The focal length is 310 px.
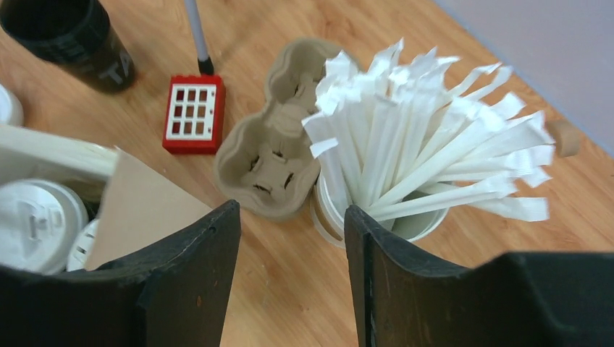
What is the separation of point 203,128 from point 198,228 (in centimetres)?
29.4

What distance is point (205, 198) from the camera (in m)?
0.384

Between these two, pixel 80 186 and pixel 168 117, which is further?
pixel 168 117

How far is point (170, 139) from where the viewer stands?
0.370m

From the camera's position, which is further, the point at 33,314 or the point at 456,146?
the point at 456,146

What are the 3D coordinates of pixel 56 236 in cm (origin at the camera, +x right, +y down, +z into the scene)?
(-20.4, 5.4, 25.4)

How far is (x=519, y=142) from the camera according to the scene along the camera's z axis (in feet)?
0.541

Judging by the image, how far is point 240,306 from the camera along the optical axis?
0.353 metres

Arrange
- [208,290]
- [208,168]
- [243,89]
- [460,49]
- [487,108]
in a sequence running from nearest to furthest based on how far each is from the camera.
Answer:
[208,290]
[487,108]
[208,168]
[243,89]
[460,49]

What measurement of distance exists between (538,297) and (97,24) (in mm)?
408

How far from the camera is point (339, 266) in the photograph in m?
0.370

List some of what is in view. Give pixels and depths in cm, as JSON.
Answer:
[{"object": "pulp tray", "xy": [271, 148], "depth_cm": 36.9}]

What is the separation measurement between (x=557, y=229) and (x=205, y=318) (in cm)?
46.0

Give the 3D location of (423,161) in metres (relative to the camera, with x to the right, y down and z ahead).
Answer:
(0.086, -0.007, 0.225)

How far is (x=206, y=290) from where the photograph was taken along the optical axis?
0.099 m

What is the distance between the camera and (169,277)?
0.073 metres

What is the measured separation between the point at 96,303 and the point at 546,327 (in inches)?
2.42

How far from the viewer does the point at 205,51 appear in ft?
1.307
